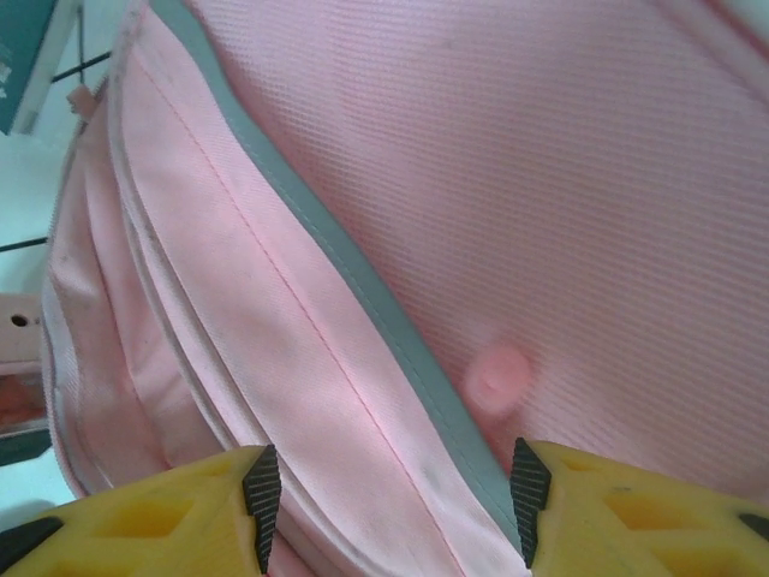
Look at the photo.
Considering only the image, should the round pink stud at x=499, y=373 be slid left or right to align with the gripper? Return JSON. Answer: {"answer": "left"}
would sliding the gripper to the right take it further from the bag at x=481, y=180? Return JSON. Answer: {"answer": false}
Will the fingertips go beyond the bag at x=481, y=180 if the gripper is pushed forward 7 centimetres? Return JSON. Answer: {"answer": true}
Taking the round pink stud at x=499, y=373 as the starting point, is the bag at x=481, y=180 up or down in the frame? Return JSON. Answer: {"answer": "up"}
